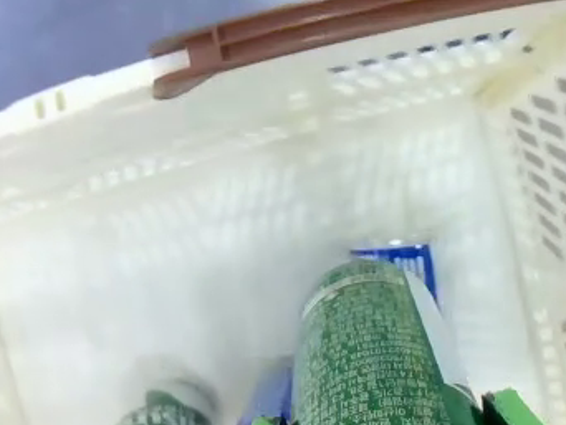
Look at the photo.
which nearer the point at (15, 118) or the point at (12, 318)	the point at (15, 118)
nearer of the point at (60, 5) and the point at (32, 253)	the point at (32, 253)
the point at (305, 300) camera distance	36 centimetres
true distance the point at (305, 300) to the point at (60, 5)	111 centimetres
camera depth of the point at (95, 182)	34 centimetres
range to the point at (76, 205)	37 centimetres
